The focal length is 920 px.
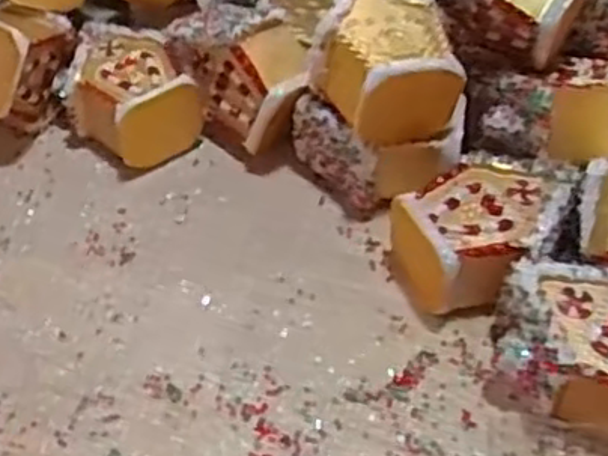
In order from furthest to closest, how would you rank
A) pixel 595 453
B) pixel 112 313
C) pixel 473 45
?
pixel 473 45 → pixel 112 313 → pixel 595 453

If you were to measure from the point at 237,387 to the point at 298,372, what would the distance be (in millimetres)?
28

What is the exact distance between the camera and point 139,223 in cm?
47.1

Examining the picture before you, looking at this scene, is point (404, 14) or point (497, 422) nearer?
point (497, 422)

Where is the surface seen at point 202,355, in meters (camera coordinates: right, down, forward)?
(-0.047, 0.058, 0.420)

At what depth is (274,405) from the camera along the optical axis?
0.405m

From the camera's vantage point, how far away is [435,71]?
415 mm

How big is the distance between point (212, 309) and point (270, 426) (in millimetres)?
65

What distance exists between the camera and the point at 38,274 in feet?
1.466

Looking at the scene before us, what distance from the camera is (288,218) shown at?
47.2cm

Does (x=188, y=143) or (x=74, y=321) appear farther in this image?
(x=188, y=143)

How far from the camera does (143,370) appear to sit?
1.359 feet

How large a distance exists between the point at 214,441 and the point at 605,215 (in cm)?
19.0

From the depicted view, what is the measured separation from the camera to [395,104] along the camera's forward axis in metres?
0.421

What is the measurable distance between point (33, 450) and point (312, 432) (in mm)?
119

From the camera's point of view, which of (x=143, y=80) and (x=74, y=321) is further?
(x=143, y=80)

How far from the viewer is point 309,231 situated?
46.7 cm

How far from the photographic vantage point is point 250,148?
480mm

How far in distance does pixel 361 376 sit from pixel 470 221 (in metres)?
0.084

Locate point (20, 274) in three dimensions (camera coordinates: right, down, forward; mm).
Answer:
(-140, 23, 447)

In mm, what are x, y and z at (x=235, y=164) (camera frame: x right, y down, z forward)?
(-37, -34, 496)

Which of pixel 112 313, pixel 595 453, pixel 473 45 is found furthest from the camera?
pixel 473 45

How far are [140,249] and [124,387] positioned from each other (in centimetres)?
7.8
